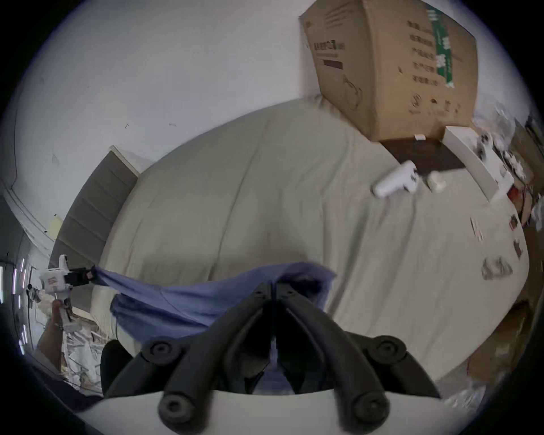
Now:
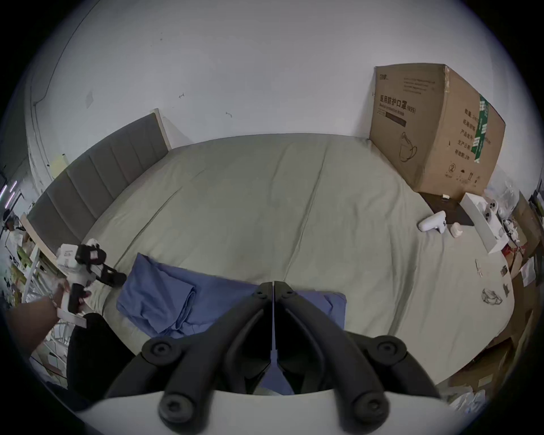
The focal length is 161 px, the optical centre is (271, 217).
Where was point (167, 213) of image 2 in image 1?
[138, 243]
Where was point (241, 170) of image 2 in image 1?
[185, 181]
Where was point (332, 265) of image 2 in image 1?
[249, 267]
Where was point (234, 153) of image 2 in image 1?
[183, 162]
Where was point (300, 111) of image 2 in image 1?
[237, 93]
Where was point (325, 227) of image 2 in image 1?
[246, 224]
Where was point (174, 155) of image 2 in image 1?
[142, 179]
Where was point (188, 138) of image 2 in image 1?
[150, 157]
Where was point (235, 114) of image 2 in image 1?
[179, 121]
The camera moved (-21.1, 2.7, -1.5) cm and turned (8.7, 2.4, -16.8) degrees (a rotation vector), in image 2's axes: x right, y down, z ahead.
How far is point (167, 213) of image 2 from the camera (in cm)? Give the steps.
In image 1: (138, 243)
Lens distortion: too large to triangulate
Depth ≈ 46.9 cm
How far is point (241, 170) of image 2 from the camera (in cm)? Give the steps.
In image 1: (185, 181)
Lens distortion: too large to triangulate
Depth ≈ 61.3 cm
